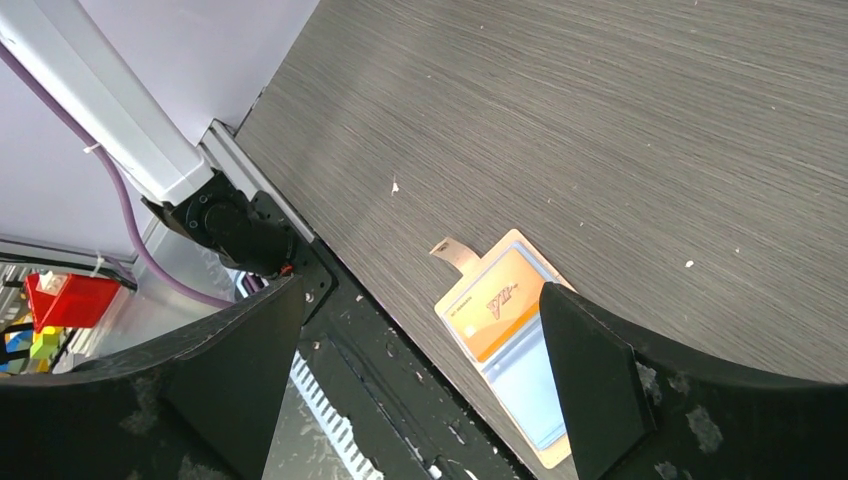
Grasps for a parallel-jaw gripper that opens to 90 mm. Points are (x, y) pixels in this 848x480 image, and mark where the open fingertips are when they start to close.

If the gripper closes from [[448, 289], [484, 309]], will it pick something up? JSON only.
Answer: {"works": false, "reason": "misses"}

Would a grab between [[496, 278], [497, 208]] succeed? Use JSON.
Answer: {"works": false, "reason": "misses"}

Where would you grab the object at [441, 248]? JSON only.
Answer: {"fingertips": [[445, 277], [467, 230]]}

